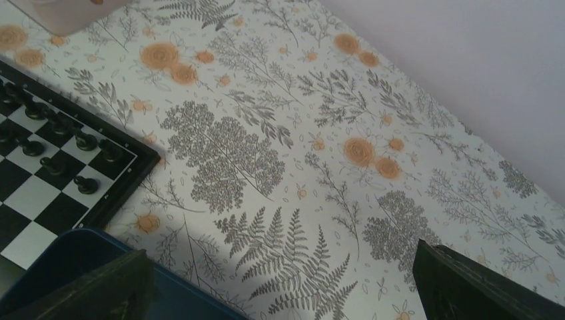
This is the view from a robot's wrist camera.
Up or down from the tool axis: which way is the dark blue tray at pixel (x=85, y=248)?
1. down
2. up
1
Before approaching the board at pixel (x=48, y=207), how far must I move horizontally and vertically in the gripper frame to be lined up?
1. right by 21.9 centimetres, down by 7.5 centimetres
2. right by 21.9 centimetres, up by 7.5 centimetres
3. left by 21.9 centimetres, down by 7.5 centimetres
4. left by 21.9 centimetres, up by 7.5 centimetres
3
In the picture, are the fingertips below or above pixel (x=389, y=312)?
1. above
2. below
1
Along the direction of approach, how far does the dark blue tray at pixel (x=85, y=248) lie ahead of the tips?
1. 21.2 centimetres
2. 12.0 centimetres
2
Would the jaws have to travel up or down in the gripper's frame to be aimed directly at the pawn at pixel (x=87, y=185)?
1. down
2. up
1
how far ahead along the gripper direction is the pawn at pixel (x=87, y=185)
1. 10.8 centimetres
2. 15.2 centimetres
2
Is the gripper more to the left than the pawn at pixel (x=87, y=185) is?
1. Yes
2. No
2
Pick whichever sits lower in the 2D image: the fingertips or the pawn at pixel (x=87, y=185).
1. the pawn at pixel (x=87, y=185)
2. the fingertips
2
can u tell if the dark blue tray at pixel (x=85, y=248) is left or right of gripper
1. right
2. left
2
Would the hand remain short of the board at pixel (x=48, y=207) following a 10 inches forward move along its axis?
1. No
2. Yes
1
